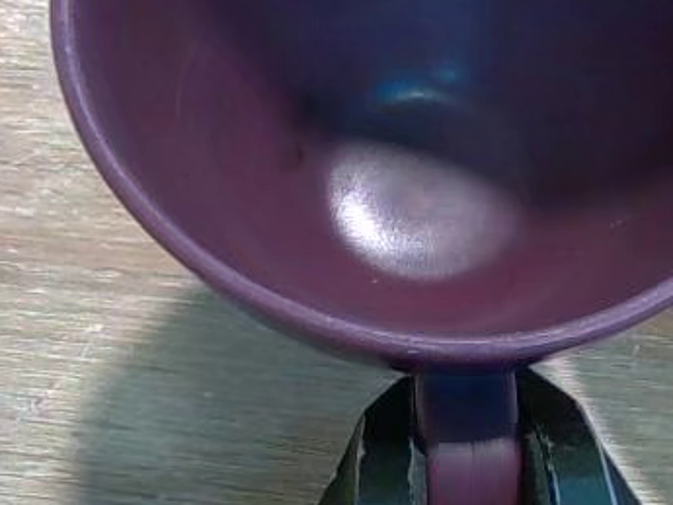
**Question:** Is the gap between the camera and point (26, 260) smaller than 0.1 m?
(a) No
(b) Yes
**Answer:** (a)

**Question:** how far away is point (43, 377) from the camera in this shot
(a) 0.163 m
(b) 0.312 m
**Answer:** (a)

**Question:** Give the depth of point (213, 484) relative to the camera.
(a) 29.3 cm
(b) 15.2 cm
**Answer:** (b)

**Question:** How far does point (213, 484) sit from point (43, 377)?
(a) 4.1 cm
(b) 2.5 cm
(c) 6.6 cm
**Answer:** (a)

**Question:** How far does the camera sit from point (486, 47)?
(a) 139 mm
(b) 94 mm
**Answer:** (a)

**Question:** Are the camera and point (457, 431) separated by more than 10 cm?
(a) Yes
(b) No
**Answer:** (b)

